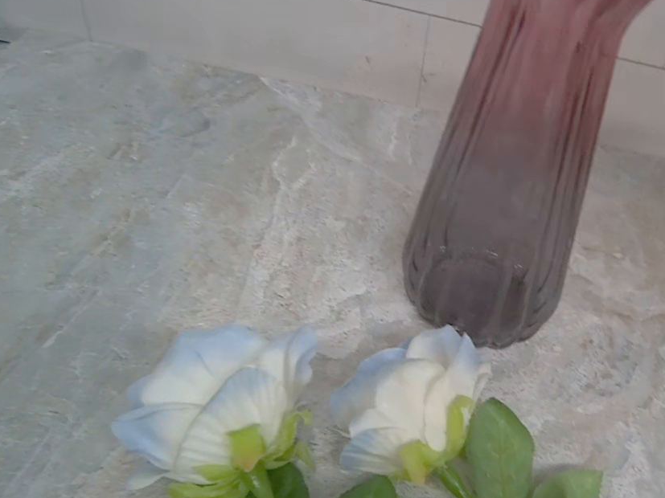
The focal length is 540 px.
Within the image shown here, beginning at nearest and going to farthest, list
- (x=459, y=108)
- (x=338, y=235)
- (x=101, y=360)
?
(x=459, y=108) < (x=101, y=360) < (x=338, y=235)

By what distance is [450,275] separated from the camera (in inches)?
11.76

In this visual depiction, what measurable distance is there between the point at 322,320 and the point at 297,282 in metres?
0.03

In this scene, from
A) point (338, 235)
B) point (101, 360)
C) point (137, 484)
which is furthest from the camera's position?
point (338, 235)

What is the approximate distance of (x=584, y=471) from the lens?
0.769 ft

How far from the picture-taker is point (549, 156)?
24.8cm

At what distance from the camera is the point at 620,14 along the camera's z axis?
207 millimetres

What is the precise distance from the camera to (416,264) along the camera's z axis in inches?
12.56

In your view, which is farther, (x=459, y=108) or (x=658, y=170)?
(x=658, y=170)

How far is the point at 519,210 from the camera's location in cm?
26.5

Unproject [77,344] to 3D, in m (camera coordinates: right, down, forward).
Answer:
(-0.122, 0.047, 0.317)

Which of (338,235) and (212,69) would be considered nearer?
(338,235)

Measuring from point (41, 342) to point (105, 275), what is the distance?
0.05 m

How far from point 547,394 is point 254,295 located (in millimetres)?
180

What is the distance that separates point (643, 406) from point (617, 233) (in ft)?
0.54

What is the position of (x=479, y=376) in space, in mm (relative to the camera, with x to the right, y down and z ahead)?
(71, 58, 249)

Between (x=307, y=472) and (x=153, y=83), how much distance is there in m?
0.36

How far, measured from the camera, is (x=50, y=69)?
520mm

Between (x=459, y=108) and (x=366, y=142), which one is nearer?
(x=459, y=108)

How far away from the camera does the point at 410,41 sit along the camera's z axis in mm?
515

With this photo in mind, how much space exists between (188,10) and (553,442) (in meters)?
0.47

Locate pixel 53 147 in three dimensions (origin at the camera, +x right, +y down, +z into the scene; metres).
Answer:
(-0.179, -0.062, 0.441)

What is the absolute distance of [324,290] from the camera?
0.35 metres
